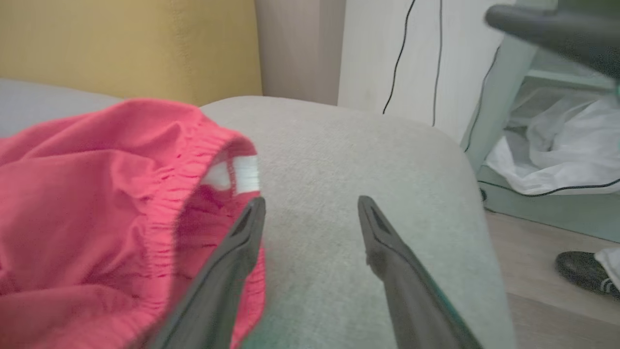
> How far does the spot at pixel (205,83) lie from the point of view of this shot, in centimetres? Format: JSON
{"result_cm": 56.9}
> What distance separates the spot at pixel (335,293) from the camera, in centimetres? Format: JSON
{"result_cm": 15.6}
> What is the depth value of the spot at pixel (396,86), in centimetres? Format: JSON
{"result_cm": 87.8}
> Which is closer to the camera if you compare the spot at pixel (271,22) and the spot at pixel (410,267)? Format: JSON
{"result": "spot at pixel (410,267)"}
